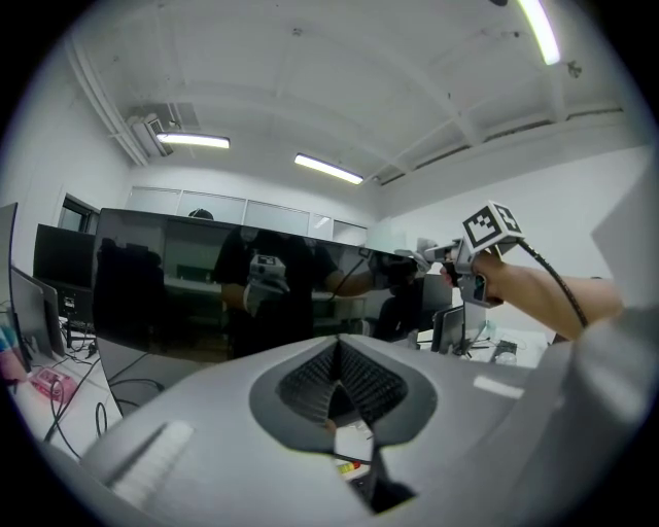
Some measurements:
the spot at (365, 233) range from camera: 3535 millimetres.
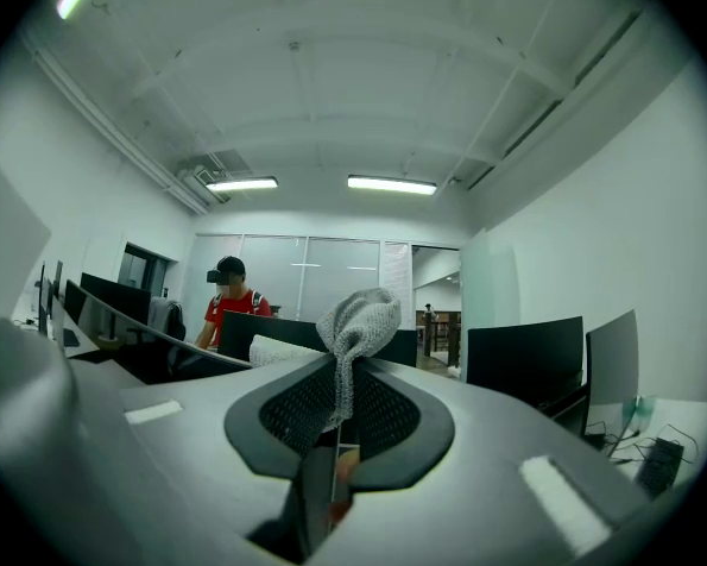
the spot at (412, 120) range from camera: 1761 millimetres.
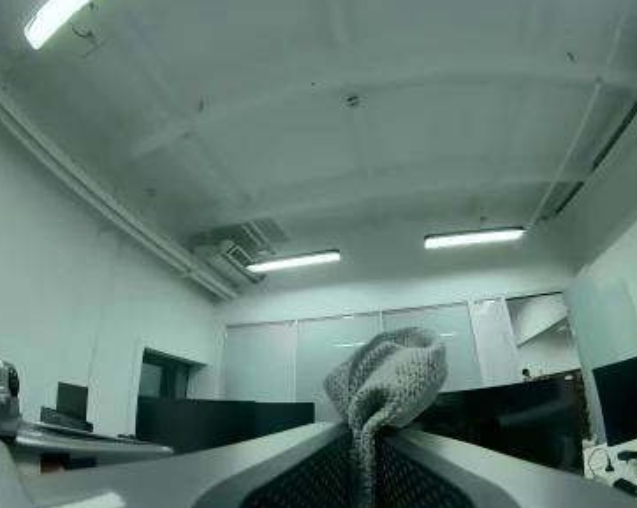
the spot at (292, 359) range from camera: 3381 millimetres.
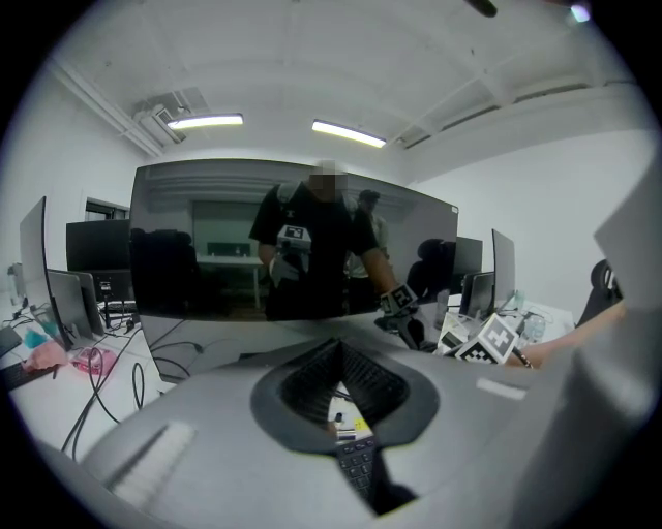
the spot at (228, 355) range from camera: 194 millimetres.
